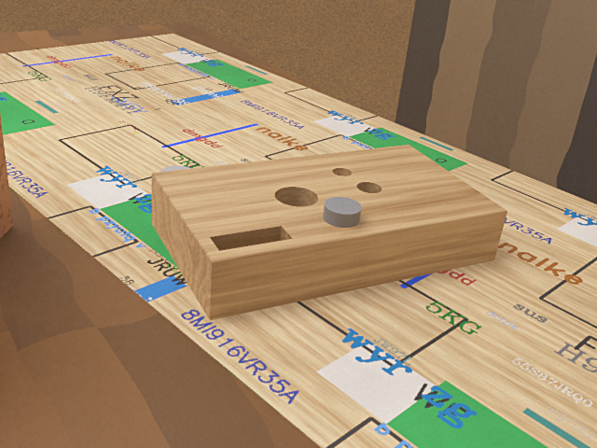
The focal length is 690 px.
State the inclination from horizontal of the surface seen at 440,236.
~90 deg
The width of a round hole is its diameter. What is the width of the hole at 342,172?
~0.4 inches
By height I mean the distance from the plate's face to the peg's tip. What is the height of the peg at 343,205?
~0.3 inches
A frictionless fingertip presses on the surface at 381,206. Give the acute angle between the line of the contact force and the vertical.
~0 deg
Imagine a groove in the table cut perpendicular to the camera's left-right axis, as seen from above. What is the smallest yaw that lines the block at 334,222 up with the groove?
~61 deg
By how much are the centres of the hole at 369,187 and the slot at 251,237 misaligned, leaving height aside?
~3.4 inches
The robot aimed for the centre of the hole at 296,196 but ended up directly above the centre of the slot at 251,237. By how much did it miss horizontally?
~1.9 inches
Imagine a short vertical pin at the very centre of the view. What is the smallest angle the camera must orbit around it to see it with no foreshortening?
~29 deg
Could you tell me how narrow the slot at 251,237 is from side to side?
~0.5 inches
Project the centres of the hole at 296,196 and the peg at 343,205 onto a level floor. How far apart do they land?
~1.1 inches
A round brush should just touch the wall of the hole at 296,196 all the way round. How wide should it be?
~0.9 inches
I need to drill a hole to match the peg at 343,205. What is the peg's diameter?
~0.7 inches
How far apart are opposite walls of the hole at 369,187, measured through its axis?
~0.5 inches
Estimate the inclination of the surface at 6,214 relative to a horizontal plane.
~90 deg
